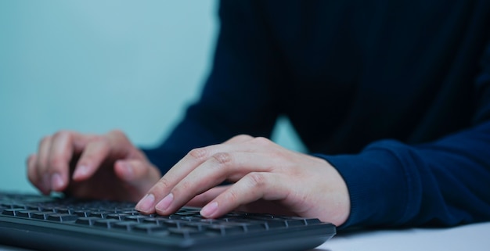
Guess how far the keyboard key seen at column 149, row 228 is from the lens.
66.3 cm
